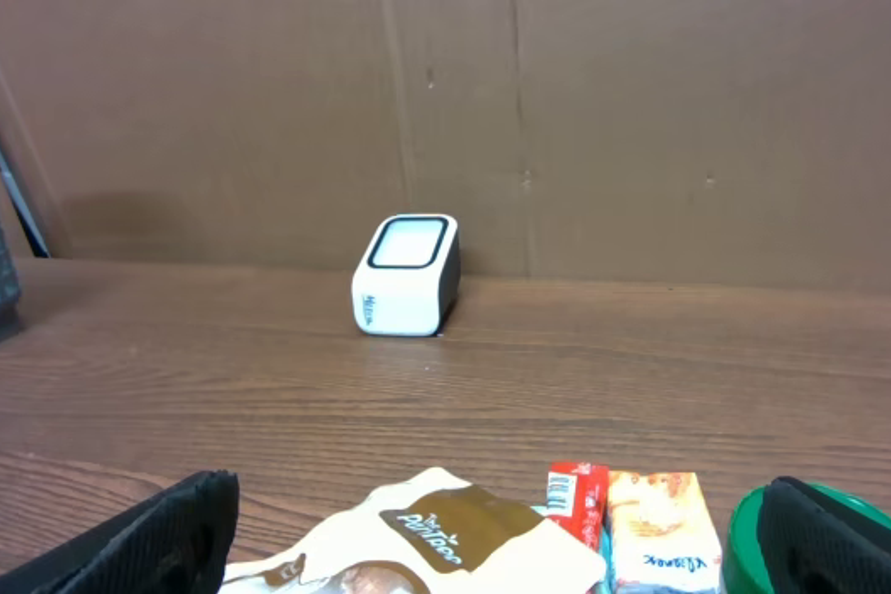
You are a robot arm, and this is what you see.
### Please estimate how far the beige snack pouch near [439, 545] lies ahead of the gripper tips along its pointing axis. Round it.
12 centimeters

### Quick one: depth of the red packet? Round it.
30 centimeters

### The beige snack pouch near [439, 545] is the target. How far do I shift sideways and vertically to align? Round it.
3 centimeters to the left, then 15 centimeters down

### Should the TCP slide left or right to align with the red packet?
Right

